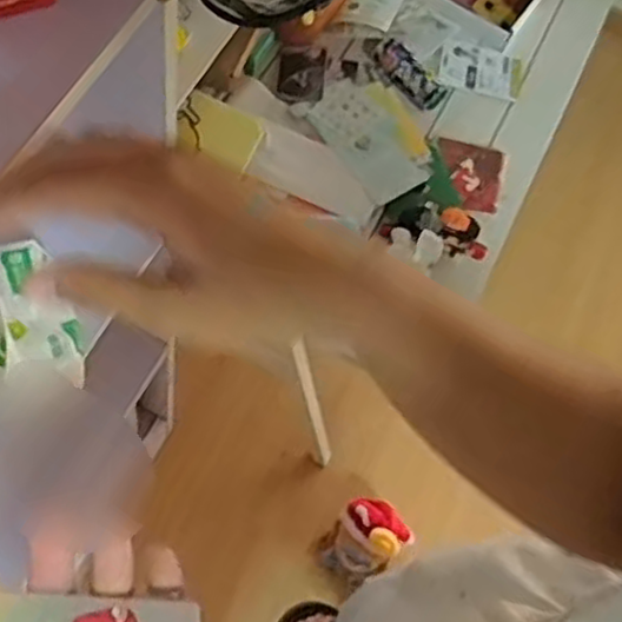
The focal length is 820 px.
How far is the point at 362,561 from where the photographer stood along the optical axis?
4.457 ft

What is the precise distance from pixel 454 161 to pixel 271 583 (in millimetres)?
872

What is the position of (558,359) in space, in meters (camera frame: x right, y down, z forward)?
(0.114, 0.020, 0.402)

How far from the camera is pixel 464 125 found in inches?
39.57

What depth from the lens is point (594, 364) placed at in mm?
409

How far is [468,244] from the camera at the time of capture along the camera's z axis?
877mm

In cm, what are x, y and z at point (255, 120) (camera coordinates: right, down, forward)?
(-6.1, -20.7, 87.2)

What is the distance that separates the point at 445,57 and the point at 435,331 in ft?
2.323

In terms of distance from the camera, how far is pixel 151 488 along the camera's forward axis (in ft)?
4.759

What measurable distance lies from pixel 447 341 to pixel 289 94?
634 millimetres

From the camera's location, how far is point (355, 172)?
2.905ft

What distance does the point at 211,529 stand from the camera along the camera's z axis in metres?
1.471

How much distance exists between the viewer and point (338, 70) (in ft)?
3.115

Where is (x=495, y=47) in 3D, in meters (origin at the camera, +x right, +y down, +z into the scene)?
(0.223, -0.321, 0.989)

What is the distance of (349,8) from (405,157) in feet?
0.710

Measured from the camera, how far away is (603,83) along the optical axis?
5.999ft

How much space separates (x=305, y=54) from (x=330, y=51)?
1.17 inches
